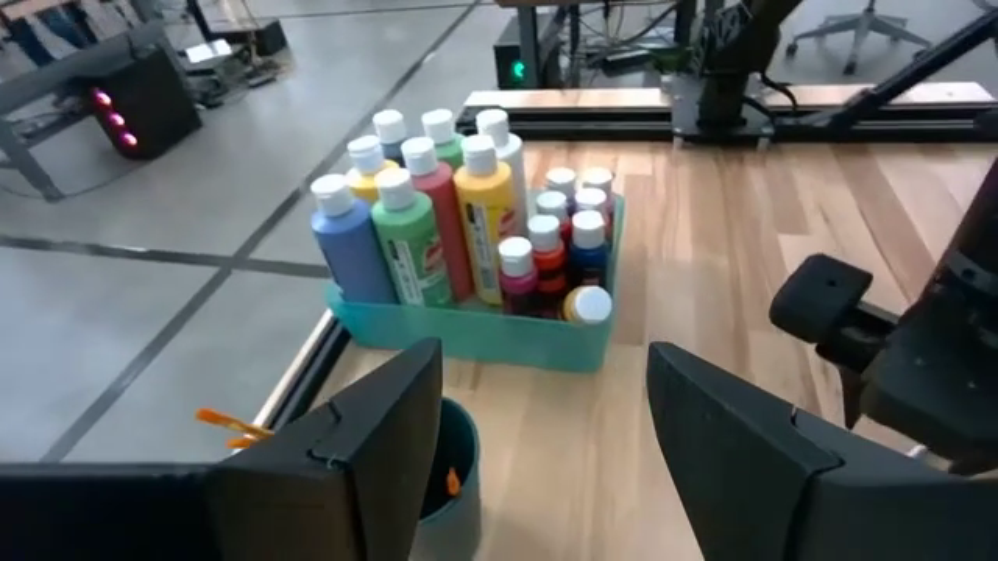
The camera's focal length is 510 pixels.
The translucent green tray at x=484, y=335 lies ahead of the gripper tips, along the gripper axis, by 28.7 cm.
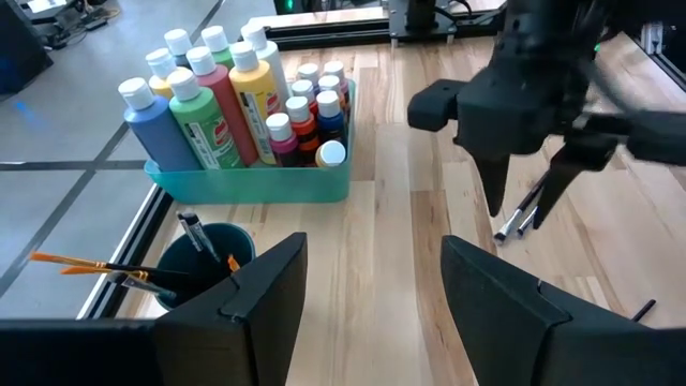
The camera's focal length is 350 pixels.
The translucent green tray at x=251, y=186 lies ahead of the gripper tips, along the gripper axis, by 30.6 cm.
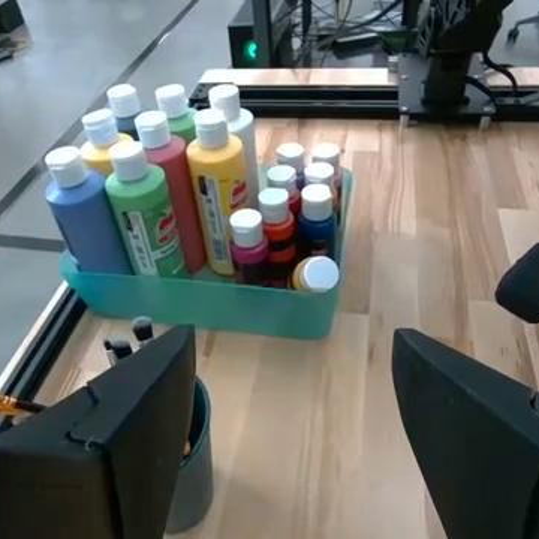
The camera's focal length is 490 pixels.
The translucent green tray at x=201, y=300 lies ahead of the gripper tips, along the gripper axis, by 29.1 cm.
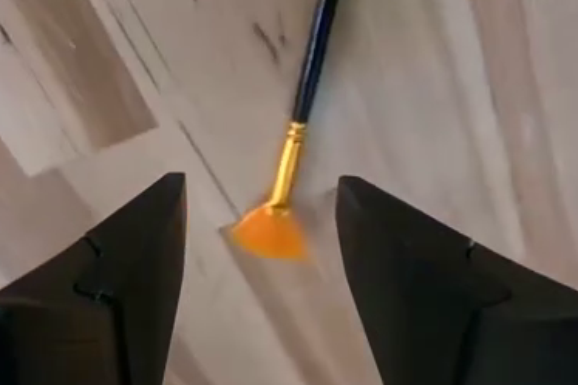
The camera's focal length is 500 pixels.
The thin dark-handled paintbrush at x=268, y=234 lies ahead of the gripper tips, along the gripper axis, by 3.7 cm.
